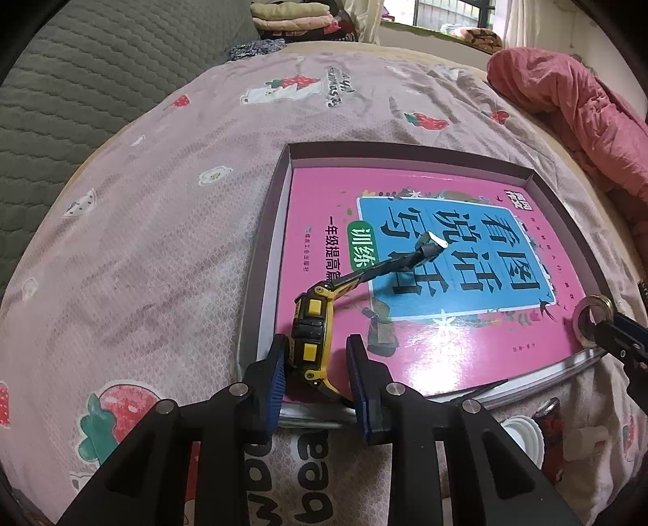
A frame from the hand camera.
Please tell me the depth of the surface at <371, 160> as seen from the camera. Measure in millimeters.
227 millimeters

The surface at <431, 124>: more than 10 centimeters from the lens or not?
Yep

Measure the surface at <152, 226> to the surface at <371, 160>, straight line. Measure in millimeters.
221 millimeters

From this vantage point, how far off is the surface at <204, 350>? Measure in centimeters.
13.7 centimeters

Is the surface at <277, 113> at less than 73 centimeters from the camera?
Yep

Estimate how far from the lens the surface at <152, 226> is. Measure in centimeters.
19.1 centimeters

